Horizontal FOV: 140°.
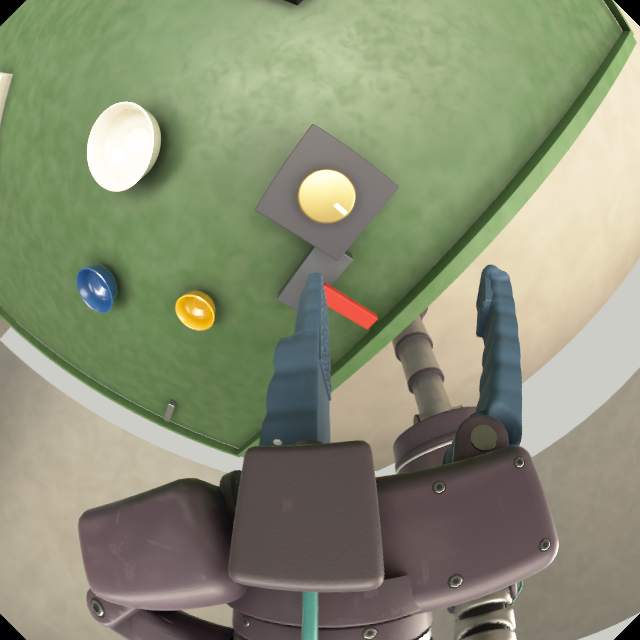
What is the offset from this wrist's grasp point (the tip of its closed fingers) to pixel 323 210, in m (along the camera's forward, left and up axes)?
(0.092, 0.000, 0.109)

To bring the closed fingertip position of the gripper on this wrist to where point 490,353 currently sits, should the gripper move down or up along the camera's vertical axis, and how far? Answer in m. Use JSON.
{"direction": "down", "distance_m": 0.039}

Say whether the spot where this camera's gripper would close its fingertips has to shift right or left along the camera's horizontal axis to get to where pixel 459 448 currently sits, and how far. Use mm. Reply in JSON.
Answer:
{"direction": "right", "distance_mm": 45}

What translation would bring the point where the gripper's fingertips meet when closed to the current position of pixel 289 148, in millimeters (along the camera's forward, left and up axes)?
(113, 48, 222)

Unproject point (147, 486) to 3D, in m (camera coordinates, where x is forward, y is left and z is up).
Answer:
(2.444, 2.291, -2.211)

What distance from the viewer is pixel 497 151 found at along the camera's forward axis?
293 millimetres

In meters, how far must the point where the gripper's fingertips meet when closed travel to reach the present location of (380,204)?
0.169

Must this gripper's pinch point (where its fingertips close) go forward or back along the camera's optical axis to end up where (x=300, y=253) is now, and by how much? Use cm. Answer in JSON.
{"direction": "forward", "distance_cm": 21.5}

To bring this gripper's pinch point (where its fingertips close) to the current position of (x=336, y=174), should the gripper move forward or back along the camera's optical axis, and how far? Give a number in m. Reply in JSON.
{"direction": "forward", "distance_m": 0.065}

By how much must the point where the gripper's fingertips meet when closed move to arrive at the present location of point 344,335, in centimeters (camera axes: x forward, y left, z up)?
(32.2, -4.5, -5.3)

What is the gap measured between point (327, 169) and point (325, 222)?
2.59 inches

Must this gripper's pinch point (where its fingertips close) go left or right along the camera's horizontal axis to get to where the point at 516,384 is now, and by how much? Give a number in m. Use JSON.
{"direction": "right", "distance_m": 0.078}

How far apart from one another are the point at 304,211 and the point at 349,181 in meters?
0.065

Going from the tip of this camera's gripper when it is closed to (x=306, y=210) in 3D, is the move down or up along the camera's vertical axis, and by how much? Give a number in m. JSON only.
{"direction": "up", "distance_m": 0.109}

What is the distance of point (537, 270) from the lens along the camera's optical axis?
4.272 ft

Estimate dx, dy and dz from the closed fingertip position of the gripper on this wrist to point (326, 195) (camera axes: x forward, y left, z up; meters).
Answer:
(0.080, -0.003, 0.124)

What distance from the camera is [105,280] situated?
0.382m

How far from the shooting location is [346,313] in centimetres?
41.5

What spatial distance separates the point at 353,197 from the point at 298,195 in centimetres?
6.5

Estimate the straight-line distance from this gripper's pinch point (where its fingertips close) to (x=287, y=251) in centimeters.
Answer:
23.8
